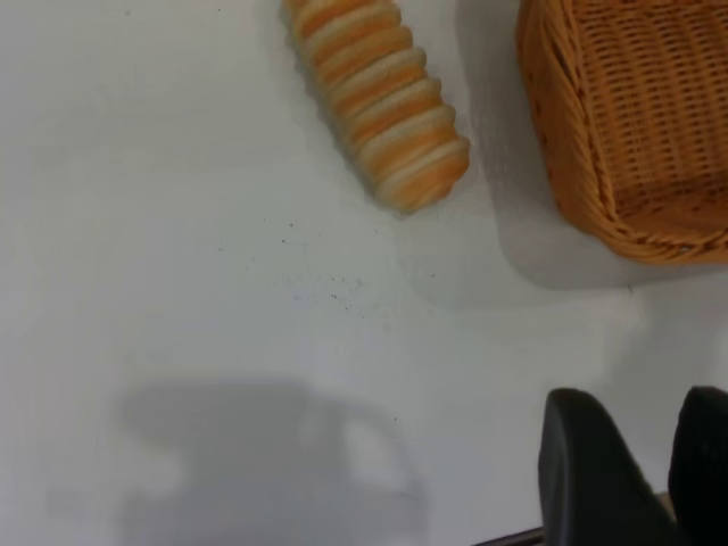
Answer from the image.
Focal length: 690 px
Q1. What's the distance between the bread located at (378, 104) and the point at (281, 390)?
A1. Roughly 163 millimetres

Q2. Say the depth of the point at (493, 443).
A2. Roughly 394 millimetres

Q3. How far from the point at (283, 403) is the point at (493, 443)?
A3. Roughly 120 millimetres

Q4. I'd like the distance from the camera to the point at (246, 263).
A4. Roughly 384 millimetres

Q5. What's the camera depth reading for the bread located at (378, 104)?
A5. Roughly 371 millimetres

